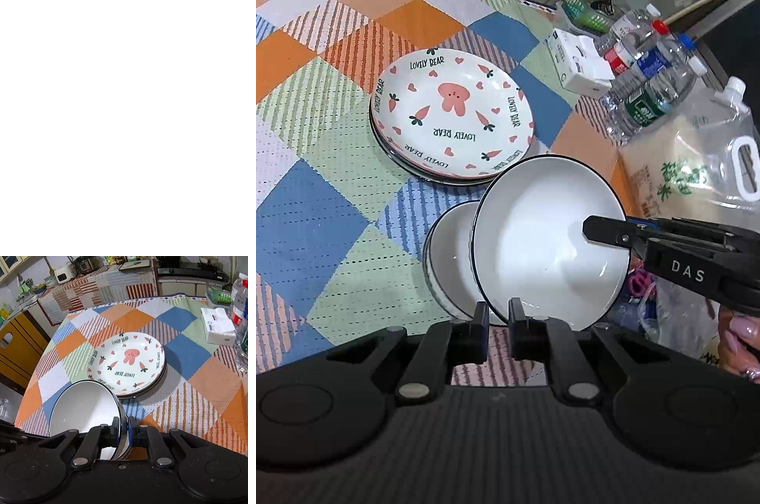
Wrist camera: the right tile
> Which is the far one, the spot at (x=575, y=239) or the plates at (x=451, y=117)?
plates at (x=451, y=117)
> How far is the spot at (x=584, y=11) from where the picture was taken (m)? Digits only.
0.421
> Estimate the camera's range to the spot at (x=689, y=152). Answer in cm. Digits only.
35.3
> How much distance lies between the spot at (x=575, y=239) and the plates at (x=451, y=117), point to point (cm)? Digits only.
22.8
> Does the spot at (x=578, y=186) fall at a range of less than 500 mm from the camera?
yes
